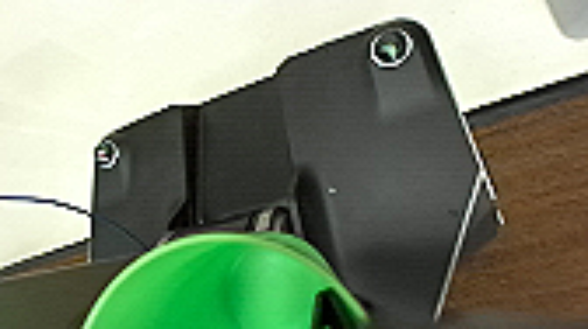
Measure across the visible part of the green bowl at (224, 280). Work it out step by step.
True span ≈ 9.5 cm
Edge pixels: (110, 280), (337, 280)
Span in pixels = 337 - 110 = 227 px
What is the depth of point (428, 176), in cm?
38.4
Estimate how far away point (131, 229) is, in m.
0.541
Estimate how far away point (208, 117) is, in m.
0.597
